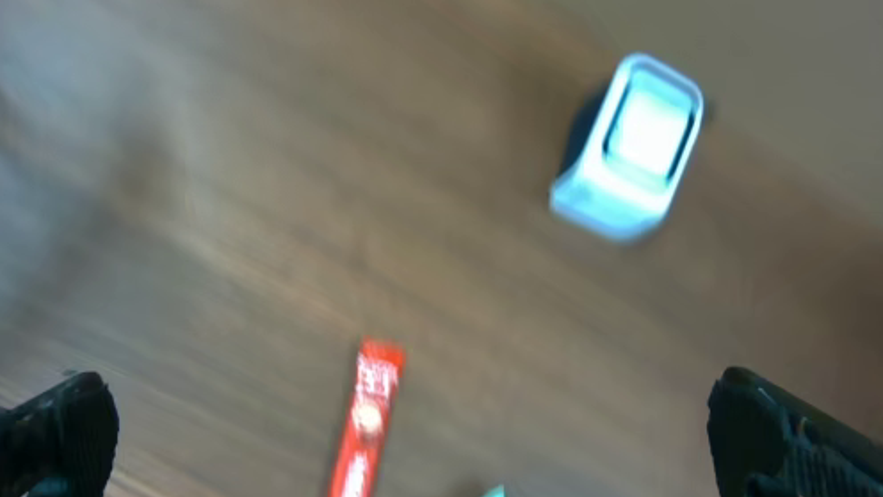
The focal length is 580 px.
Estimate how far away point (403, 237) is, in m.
0.465
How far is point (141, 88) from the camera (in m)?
0.431
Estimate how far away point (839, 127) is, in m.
0.551
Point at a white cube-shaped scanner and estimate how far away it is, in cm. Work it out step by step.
Pixel: (636, 127)
Edges: (594, 230), (663, 62)
Size in the image = √((663 − 594)² + (230 − 62)²) = 182 px
Physical size ≈ 15.6 cm
Depth = focal length × physical size ÷ size in the image = 580 × 15.6 ÷ 182 = 49.7 cm
